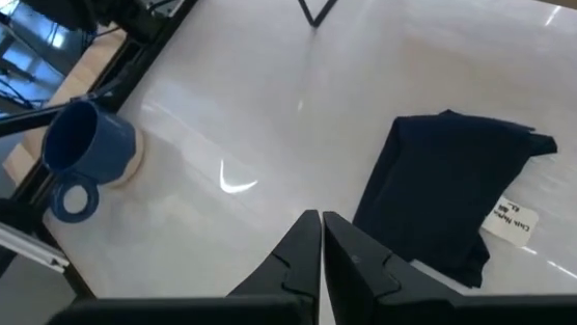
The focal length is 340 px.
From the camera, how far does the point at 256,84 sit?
0.479 m

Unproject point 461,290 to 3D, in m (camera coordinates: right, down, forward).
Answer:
(0.158, 0.117, 0.301)

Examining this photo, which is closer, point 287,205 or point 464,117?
point 464,117

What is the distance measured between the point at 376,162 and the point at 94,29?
1.056 feet

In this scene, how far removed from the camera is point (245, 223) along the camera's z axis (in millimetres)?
415

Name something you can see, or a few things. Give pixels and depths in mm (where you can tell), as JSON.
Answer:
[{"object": "dark blue mug", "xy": [88, 146]}, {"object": "dark navy cloth", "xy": [449, 193], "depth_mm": 303}]

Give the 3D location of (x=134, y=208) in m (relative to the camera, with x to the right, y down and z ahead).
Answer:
(-0.224, 0.067, 0.495)

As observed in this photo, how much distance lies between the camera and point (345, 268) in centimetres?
8.0

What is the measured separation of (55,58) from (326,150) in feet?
7.678

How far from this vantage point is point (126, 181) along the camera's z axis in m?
0.516

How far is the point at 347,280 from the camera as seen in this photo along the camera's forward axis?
0.257ft

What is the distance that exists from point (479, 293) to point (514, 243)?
2.17 inches

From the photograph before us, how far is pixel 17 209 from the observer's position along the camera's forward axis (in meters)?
0.531

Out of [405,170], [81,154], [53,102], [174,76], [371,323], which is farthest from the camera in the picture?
[53,102]

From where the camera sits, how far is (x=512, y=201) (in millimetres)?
310

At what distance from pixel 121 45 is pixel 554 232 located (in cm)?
68.0

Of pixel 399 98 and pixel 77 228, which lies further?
pixel 77 228

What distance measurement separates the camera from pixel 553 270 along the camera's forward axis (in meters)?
0.283
